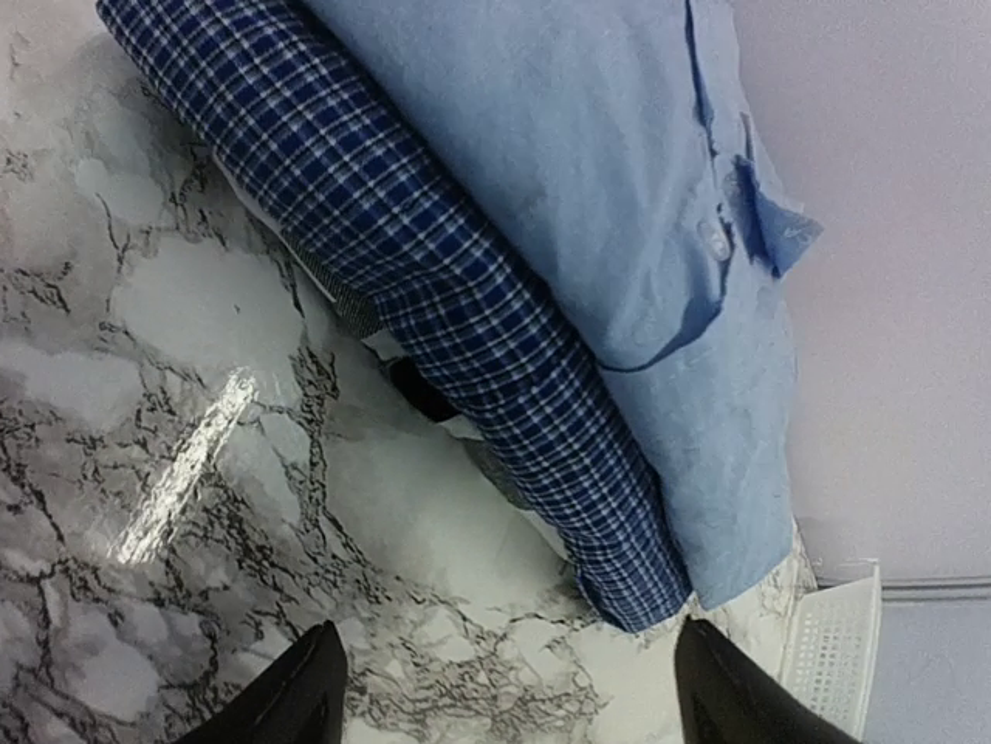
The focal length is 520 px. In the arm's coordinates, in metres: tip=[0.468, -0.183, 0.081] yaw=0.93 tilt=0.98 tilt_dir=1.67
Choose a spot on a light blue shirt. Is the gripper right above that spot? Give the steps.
Light blue shirt: pixel (620, 203)
Where the gripper would land: (338, 593)
Error right in the picture ≈ 0.015 m
Error up in the picture ≈ 0.091 m
Picture right, in the arm's axes = (cos(yaw), sin(yaw)) = (cos(0.93), sin(0.93)) = (0.598, 0.802)
Picture up, in the arm's axes = (-sin(yaw), cos(yaw)) = (-0.802, 0.598)
Move = error right * picture right + error up * picture up = 0.015 * (0.598, 0.802) + 0.091 * (-0.802, 0.598) = (-0.064, 0.066) m
Target = tip + move = (0.468, -0.183) + (-0.064, 0.066) = (0.404, -0.117) m
Length of the move = sqrt((-0.064)^2 + 0.066^2) = 0.092 m
Lined up (within 0.02 m)? 0.092 >= 0.02, so no
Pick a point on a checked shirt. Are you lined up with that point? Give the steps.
Checked shirt: pixel (451, 296)
Where the gripper would land: (338, 593)
Error right in the picture ≈ -0.004 m
Error up in the picture ≈ 0.073 m
Picture right, in the arm's axes = (cos(yaw), sin(yaw)) = (cos(0.93), sin(0.93)) = (0.598, 0.802)
Picture up, in the arm's axes = (-sin(yaw), cos(yaw)) = (-0.802, 0.598)
Move = error right * picture right + error up * picture up = -0.004 * (0.598, 0.802) + 0.073 * (-0.802, 0.598) = (-0.061, 0.040) m
Target = tip + move = (0.468, -0.183) + (-0.061, 0.040) = (0.407, -0.143) m
Length of the move = sqrt((-0.061)^2 + 0.040^2) = 0.073 m
Lined up (within 0.02 m)? 0.073 >= 0.02, so no
